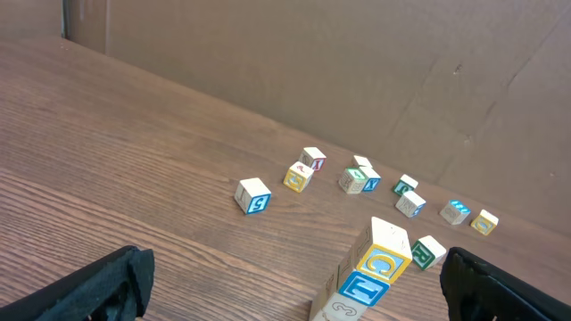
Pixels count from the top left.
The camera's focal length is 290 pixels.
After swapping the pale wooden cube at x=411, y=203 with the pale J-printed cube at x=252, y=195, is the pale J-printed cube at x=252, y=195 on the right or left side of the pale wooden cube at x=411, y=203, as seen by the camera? Right
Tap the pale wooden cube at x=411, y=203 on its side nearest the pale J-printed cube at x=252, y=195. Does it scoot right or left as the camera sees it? Right
